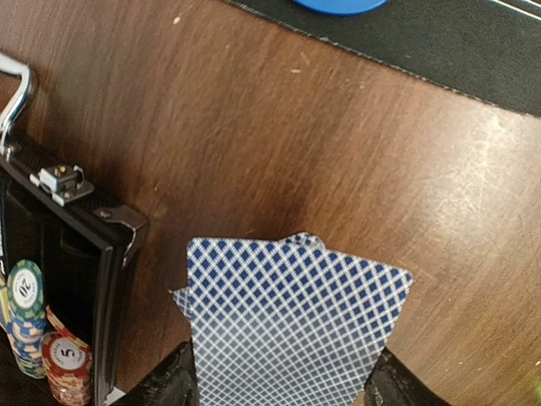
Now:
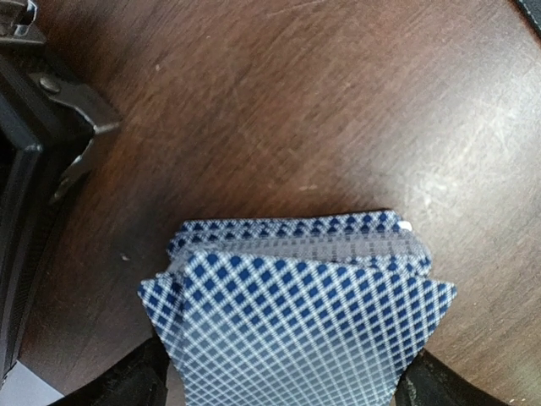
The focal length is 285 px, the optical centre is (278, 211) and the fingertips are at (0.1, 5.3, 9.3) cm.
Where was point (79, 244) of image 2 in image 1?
[143, 289]
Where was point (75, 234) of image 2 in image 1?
[140, 283]
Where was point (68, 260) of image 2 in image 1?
[139, 301]
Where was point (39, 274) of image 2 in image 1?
[122, 313]
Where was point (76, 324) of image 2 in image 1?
[151, 342]
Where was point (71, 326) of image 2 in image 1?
[148, 344]
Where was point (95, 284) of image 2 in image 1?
[158, 312]
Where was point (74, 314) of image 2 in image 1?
[149, 335]
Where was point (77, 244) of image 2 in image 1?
[142, 288]
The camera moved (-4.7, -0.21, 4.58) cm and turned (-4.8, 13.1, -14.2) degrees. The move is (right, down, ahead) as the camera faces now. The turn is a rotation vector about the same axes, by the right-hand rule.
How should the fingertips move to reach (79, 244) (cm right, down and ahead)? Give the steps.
In image 1: (143, 289)
Lens distortion: too large to triangulate
Estimated depth ≈ 7.7 cm
Right of the camera ≈ -6.5 cm
Down from the camera ≈ 1.1 cm
Offset = (right, down, depth) − fingertips = (-6.5, 1.1, 7.7) − (0.1, 5.3, 9.3) = (-6.6, -4.2, -1.6) cm
Between the fingers? no
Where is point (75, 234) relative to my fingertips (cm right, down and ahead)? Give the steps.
In image 1: (140, 283)
Lens distortion: too large to triangulate
Estimated depth ≈ 7.6 cm
Right of the camera ≈ -6.6 cm
Down from the camera ≈ 0.7 cm
Offset = (right, down, depth) − fingertips = (-6.6, 0.7, 7.6) − (0.1, 5.3, 9.3) = (-6.7, -4.6, -1.7) cm
Between the fingers? no
